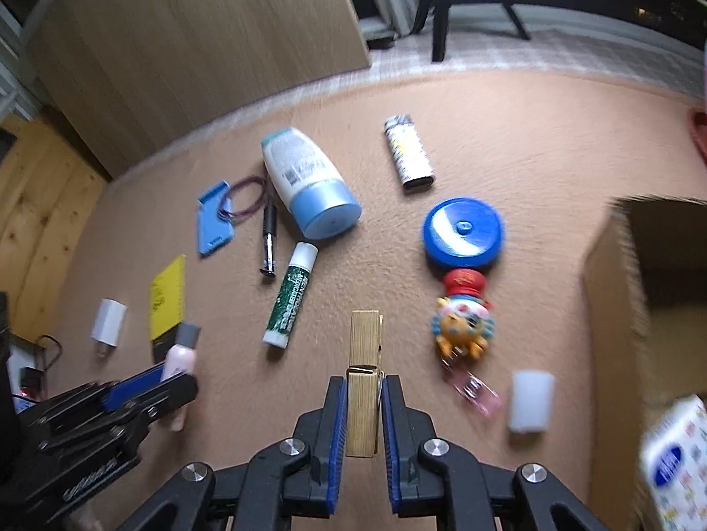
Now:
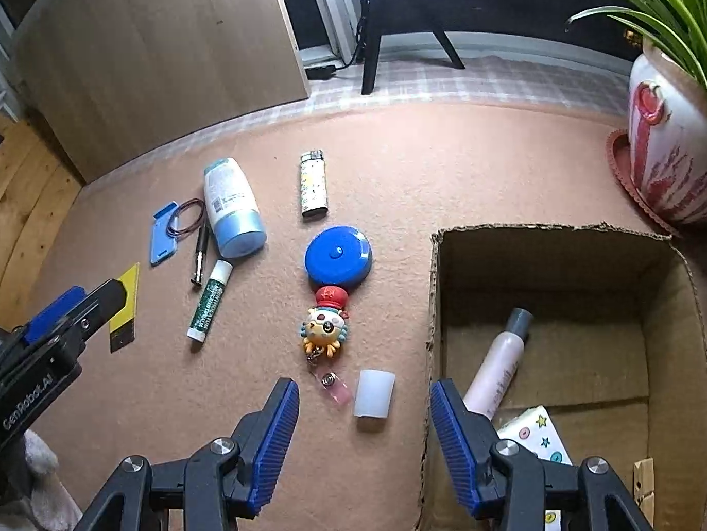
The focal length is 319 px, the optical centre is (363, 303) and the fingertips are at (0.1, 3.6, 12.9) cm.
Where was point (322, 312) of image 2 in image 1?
[462, 301]
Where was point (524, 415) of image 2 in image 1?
[683, 407]
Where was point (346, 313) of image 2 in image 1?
[487, 302]
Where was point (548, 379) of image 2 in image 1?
[685, 364]
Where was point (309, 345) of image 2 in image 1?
[445, 344]
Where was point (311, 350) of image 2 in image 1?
[449, 351]
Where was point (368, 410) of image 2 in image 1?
[527, 421]
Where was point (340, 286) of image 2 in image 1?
[475, 269]
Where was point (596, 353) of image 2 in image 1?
out of view
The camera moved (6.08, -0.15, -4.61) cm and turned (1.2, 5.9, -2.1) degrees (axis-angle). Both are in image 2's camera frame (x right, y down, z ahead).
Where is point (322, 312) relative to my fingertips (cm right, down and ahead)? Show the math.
In image 1: (462, 301)
Lens distortion: small
With the camera's turn undone = (462, 301) rotated by (-1.2, -5.9, 2.1) degrees = (427, 311)
Disparity in x = 427 - 322 = 105 px
Pixels from centre = 427 - 363 = 64 px
Depth = (focal length * move right - pixels from centre * move ahead) / disparity = (319 * 6.08 - 64 * (-4.61)) / 105 = (1939.52 - (-295.04)) / 105 = 2234.56 / 105 = 21.3 cm
Right of the camera = (x - centre x) * depth / focal length = (322 - 363) * 21.3 / 319 = -2.7 cm
Down from the camera = (y - centre y) * depth / focal length = (312 - 303) * 21.3 / 319 = 0.6 cm
From the fingertips = (right, down, depth) - fingertips = (-2.7, 0.6, 21.3) - (0.1, 3.6, 12.9) = (-2.8, -3.0, 8.4) cm
If I closed now, would that point be between the fingertips? no
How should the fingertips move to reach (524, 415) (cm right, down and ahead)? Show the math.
In image 1: (683, 407)
Lens distortion: too large to triangulate
Estimated depth ≈ 14.7 cm
Right of the camera ≈ 8.6 cm
Down from the camera ≈ 6.0 cm
From the fingertips = (right, down, depth) - fingertips = (8.6, 6.0, 14.7) - (0.1, 3.6, 12.9) = (8.5, 2.4, 1.8) cm
If I closed now, would that point be between the fingertips? no
